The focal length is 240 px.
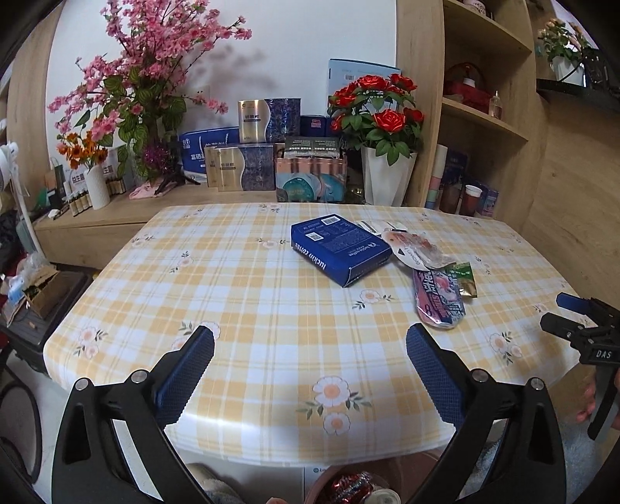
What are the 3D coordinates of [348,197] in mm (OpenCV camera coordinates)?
(133, -196, 760)

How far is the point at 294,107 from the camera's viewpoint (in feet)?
2.240

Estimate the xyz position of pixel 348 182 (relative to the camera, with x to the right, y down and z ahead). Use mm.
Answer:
(157, -292, 881)

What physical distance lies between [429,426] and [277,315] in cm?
23.9

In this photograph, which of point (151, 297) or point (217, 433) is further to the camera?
point (151, 297)

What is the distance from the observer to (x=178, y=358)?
0.078 metres

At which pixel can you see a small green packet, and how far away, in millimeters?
[463, 277], 355 millimeters

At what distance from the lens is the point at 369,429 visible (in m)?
0.189

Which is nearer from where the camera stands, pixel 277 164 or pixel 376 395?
pixel 376 395

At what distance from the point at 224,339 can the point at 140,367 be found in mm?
123

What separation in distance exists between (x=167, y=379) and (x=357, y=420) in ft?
0.671

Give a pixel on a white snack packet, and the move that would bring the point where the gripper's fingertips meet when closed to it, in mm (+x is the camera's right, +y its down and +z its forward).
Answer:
[413, 248], offset (189, -51, 270)

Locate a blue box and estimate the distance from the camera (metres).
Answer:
(339, 248), 0.383 metres

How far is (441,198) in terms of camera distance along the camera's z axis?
0.774 m

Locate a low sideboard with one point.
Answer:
(97, 229)

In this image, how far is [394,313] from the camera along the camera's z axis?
0.323 m

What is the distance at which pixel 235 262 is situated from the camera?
16.09 inches

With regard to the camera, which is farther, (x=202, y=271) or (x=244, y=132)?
(x=244, y=132)

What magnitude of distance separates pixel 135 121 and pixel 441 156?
1.121m

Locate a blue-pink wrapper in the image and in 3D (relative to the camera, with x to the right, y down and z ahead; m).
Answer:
[440,301], at (0.197, 0.065, 0.314)

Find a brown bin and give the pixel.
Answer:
(351, 489)

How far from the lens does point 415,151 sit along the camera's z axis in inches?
24.78

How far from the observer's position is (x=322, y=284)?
372mm
